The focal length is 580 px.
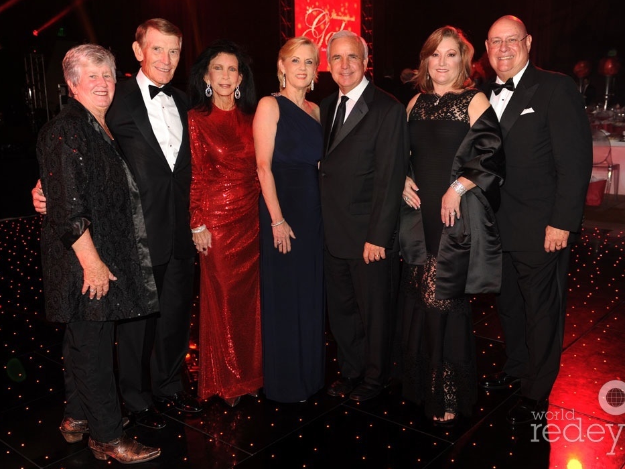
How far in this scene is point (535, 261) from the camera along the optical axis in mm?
2667

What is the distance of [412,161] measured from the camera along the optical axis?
2683 millimetres

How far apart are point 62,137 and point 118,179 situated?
0.86ft

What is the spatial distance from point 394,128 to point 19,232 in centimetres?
573

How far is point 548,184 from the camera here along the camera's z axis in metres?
2.61

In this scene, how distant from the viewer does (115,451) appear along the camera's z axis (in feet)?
7.86

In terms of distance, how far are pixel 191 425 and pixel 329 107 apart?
5.39 ft

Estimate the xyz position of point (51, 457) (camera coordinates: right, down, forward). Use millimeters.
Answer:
(-1111, 953, 2467)

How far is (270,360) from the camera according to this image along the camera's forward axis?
9.53 ft

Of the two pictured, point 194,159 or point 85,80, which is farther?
point 194,159

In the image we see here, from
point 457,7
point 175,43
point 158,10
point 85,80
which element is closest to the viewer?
point 85,80

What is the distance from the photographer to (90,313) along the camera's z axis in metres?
2.22

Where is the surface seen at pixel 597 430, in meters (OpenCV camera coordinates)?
(1.27, 0.87, 2.60)

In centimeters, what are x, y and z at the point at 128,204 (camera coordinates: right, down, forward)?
(-74, -12, 234)

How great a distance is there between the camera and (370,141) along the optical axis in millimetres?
2637

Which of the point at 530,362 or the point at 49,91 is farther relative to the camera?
the point at 49,91

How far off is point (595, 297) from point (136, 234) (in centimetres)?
353

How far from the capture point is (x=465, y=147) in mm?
2451

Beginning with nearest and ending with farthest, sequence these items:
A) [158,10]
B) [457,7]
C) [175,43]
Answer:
[175,43] → [158,10] → [457,7]

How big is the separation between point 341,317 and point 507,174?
106cm

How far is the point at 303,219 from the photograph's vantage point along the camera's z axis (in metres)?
2.81

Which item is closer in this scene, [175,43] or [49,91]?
[175,43]

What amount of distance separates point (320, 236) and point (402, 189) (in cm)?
49
